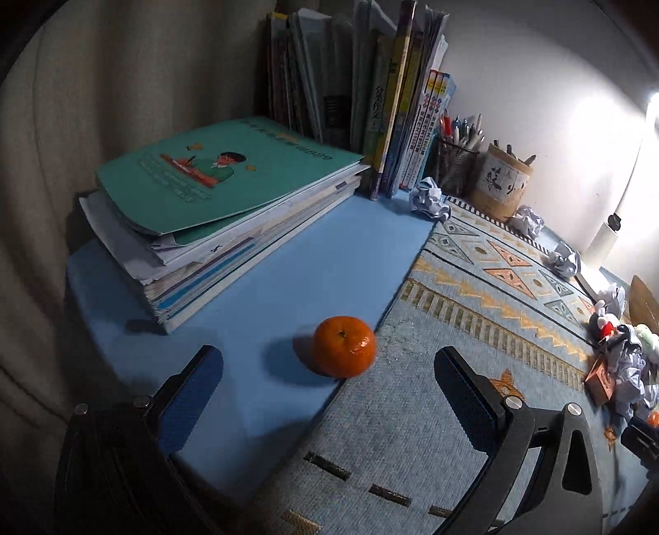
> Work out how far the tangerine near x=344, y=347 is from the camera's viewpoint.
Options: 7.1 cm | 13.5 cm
13.5 cm
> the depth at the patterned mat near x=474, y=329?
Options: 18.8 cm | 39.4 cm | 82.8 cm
18.8 cm
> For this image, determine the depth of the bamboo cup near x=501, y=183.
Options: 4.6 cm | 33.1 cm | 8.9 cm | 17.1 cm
33.1 cm
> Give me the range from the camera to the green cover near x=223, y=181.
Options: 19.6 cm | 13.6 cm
19.6 cm
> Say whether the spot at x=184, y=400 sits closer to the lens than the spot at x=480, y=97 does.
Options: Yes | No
Yes
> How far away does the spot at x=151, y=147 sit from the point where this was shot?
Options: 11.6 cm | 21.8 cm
21.8 cm
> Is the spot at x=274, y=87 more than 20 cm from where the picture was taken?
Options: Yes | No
Yes
